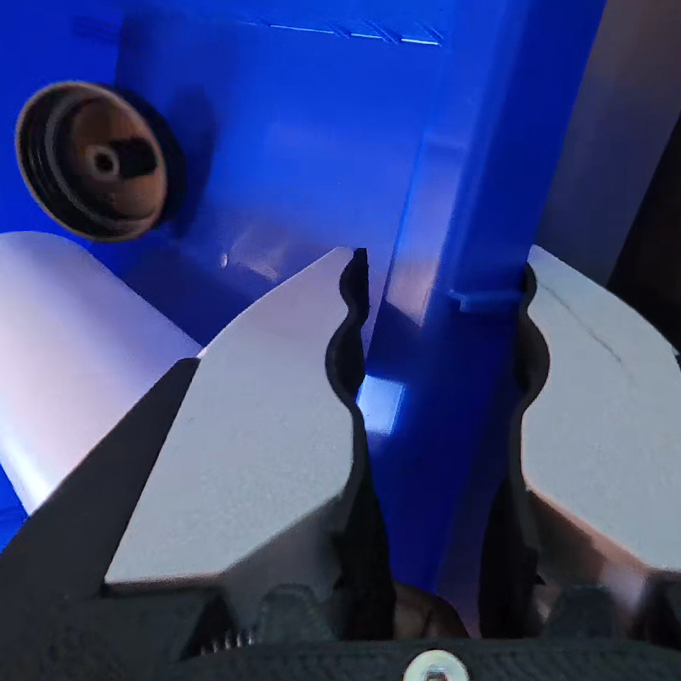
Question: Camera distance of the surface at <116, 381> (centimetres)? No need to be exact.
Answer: 20

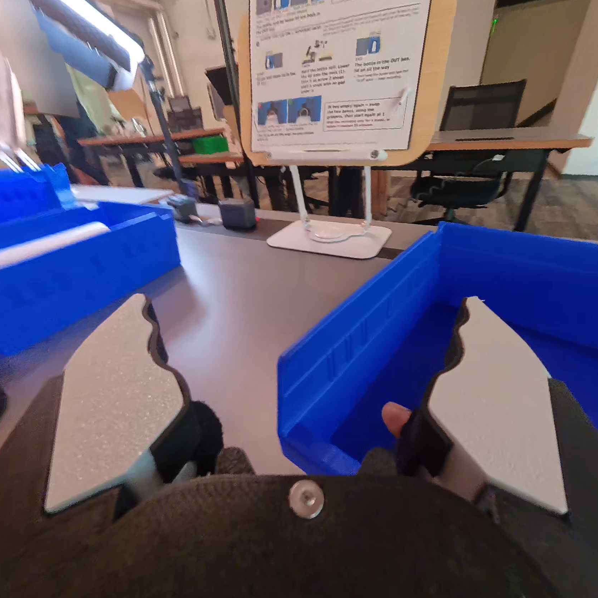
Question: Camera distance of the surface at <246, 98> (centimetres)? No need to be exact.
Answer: 52

